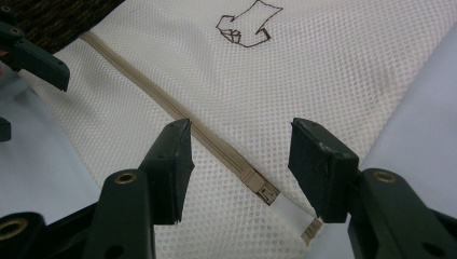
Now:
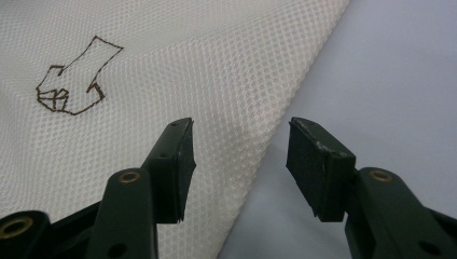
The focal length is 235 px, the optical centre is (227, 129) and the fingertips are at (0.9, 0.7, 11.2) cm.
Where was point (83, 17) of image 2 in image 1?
out of view
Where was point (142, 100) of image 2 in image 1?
[300, 44]
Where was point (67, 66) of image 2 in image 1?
[237, 16]
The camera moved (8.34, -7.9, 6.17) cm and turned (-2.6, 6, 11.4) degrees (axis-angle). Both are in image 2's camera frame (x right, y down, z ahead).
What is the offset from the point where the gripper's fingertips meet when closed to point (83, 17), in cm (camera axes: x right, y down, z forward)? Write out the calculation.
In image 1: out of view, so can't triangulate
Depth by eye ≈ 19.9 cm
Right of the camera ≈ -12.4 cm
Down from the camera ≈ -9.5 cm
From the fingertips = (right, down, depth) - fingertips = (-12.4, -9.5, 19.9) - (0.9, 0.7, 11.2) = (-13.3, -10.2, 8.7) cm
Between the fingers? no
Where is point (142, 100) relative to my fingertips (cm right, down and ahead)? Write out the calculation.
In image 1: (300, 44)
Lens distortion: small
Without the rotation = (300, 44) rotated by (2.6, -6, -11.4) degrees = (256, 24)
Parallax in x = 256 - 142 = 114 px
Pixels from centre = 256 - 227 = 29 px
Depth = (focal length · move right - pixels from centre · move ahead) / parallax = (235 · 8.34 - 29 · 6.17) / 114 = (1959.9 - 178.93) / 114 = 1780.97 / 114 = 15.6 cm
Right of the camera = (x - centre x) · depth / focal length = (142 - 227) · 15.6 / 235 = -5.6 cm
Down from the camera = (y - centre y) · depth / focal length = (100 - 129) · 15.6 / 235 = -1.9 cm
From the fingertips = (right, down, depth) - fingertips = (-5.6, -1.9, 15.6) - (0.9, 0.7, 11.2) = (-6.5, -2.6, 4.4) cm
Between the fingers? no
